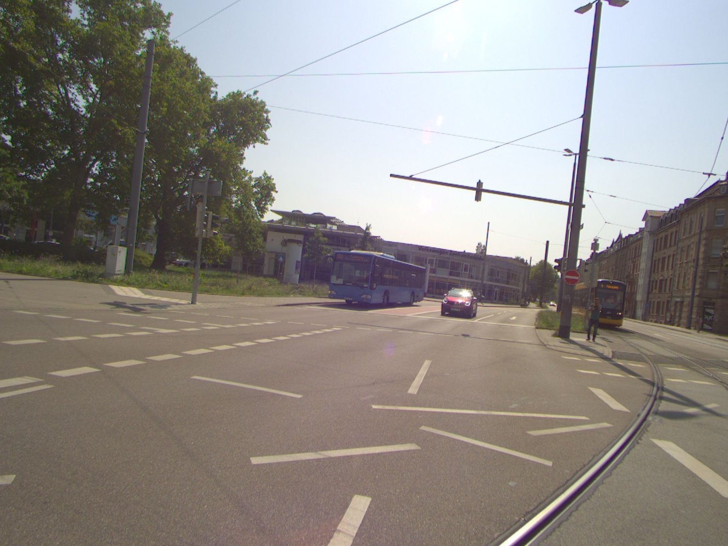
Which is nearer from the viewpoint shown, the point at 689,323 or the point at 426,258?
the point at 689,323

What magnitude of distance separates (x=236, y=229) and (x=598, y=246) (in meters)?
19.9

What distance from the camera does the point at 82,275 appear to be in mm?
18042

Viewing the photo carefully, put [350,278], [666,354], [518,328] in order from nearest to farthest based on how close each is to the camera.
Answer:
[666,354], [518,328], [350,278]

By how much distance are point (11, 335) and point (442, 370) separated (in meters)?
6.80

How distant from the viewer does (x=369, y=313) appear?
67.6 feet

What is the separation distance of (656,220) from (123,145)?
79095mm

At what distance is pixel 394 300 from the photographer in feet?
90.7

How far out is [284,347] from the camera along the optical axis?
8.66 meters

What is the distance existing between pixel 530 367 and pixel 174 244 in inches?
1453

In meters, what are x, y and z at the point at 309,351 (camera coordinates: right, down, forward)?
(-1.02, 1.42, 8.48)

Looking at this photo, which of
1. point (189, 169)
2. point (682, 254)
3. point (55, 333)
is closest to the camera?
point (55, 333)

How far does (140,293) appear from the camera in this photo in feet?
54.0

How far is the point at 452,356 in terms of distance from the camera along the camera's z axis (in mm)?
9612

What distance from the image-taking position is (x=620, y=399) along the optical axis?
23.8 ft

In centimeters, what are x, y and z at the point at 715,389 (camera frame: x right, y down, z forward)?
(779, 248, 943)

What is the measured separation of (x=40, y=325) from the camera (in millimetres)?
8318

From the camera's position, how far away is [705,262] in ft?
167

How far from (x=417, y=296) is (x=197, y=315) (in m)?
21.7

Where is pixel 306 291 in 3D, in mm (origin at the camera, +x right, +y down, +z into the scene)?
(-3802, 1242, 30231)

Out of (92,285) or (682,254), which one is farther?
(682,254)

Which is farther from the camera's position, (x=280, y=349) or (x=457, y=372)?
(x=280, y=349)

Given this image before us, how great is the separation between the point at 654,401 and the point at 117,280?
18622mm
